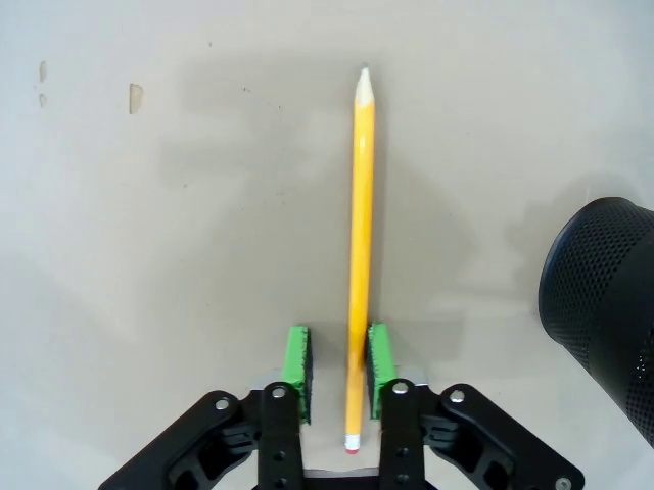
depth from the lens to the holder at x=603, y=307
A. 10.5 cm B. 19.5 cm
A
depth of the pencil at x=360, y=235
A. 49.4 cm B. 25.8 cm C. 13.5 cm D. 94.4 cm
C
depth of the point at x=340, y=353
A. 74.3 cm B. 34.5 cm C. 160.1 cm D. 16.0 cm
D
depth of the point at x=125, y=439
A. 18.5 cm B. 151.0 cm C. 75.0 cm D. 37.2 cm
A
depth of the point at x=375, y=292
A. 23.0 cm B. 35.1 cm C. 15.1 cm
C
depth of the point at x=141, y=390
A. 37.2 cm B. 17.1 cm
B
